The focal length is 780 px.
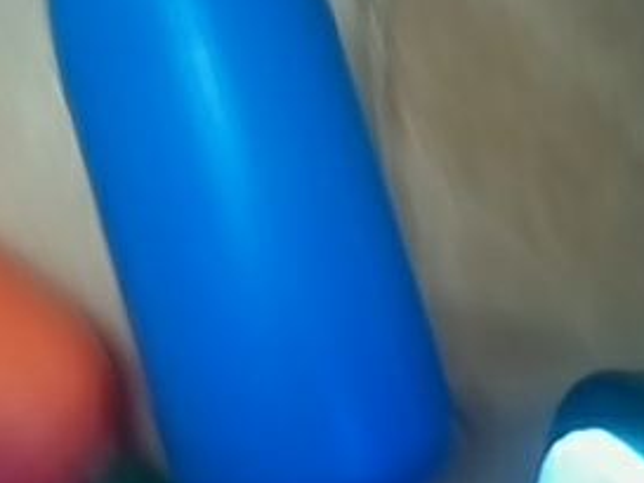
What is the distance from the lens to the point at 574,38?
0.12 meters

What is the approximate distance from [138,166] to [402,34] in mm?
48

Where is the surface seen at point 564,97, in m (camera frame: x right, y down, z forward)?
(0.035, -0.021, 0.116)

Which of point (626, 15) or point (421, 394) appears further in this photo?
point (626, 15)

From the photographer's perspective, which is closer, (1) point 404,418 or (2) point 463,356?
(1) point 404,418

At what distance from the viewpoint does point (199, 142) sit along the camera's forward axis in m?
0.08

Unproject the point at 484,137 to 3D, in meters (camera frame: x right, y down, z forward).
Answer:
(0.023, -0.015, 0.113)

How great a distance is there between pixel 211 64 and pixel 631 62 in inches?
2.72

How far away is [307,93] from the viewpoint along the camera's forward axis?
0.08 metres

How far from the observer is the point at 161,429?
3.36 inches

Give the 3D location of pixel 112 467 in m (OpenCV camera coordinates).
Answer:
(-0.024, 0.026, 0.090)

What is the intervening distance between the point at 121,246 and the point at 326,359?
0.03 meters

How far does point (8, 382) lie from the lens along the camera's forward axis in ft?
0.27

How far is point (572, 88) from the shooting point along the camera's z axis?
11.6 cm

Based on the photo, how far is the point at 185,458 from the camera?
83 millimetres

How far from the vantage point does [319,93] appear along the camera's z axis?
8.3 cm

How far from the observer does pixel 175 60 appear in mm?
79

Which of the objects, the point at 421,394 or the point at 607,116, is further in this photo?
the point at 607,116

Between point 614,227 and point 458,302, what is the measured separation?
0.03 meters
